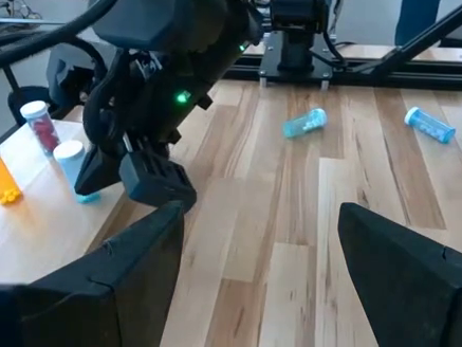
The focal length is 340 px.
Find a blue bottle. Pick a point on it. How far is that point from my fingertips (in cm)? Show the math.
Where the fingertips would meet: at (268, 219), depth ≈ 11.0 cm
Blue bottle: at (419, 120), depth ≈ 47.8 cm
Ahead = object depth - fingertip depth = 47.8 - 11.0 = 36.8 cm
Right of the fingertips ≈ 24.6 cm
Down from the fingertips ≈ -7.4 cm
Total distance = √(ahead² + right² + down²) = √(36.8² + 24.6² + (-7.4)²) = 44.9 cm
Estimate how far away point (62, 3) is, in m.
3.762
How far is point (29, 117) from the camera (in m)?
0.372
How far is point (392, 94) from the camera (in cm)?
56.5
